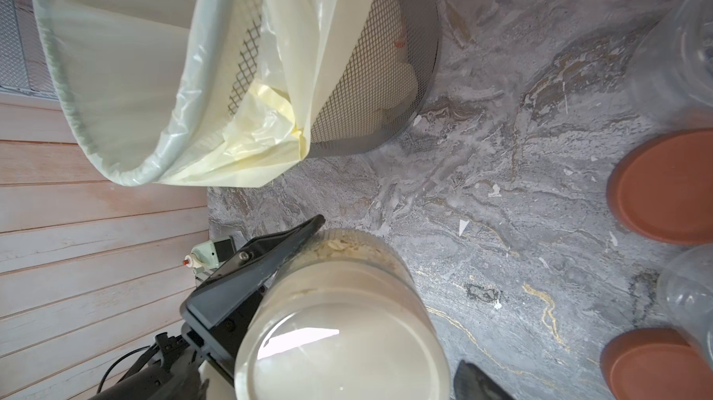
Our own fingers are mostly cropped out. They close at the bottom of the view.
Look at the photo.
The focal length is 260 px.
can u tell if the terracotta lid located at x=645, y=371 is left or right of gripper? Right
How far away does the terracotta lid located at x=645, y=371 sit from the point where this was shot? Approximately 234mm
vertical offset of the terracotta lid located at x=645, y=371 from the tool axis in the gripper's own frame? 122mm down
